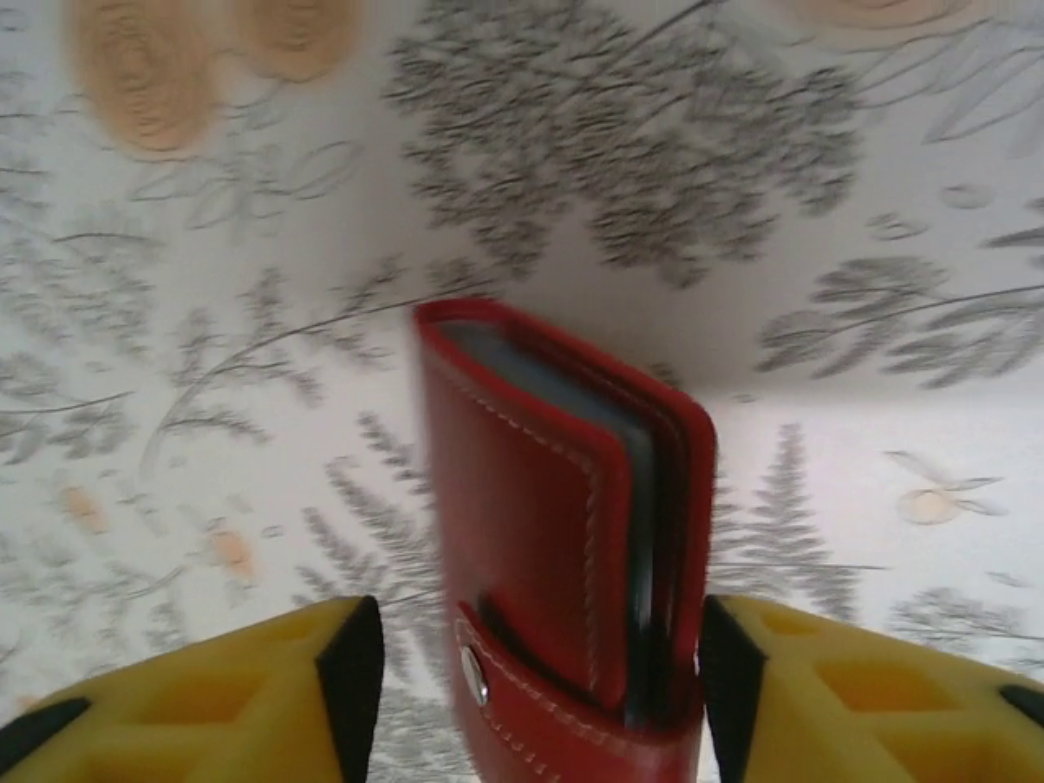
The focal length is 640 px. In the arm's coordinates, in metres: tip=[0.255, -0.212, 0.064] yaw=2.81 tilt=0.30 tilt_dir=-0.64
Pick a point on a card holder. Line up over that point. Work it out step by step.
Card holder: at (555, 539)
Going straight down, the gripper lands at: (564, 563)
Gap right in the image ≈ -0.002 m
Gap up in the image ≈ 0.003 m
Image right, in the arm's axes = (cos(yaw), sin(yaw)) = (cos(2.81), sin(2.81)) = (-0.946, 0.326)
Image up, in the arm's axes = (-sin(yaw), cos(yaw)) = (-0.326, -0.946)
Move = gap right × image right + gap up × image up = -0.002 × (-0.946, 0.326) + 0.003 × (-0.326, -0.946) = (0.001, -0.003) m
New position = tip + move = (0.255, -0.212) + (0.001, -0.003) = (0.256, -0.215) m
Length of the move = √(0.001² + (-0.003)²) = 0.003 m
Lined up already (within 0.02 m)? 0.003 < 0.02, so yes
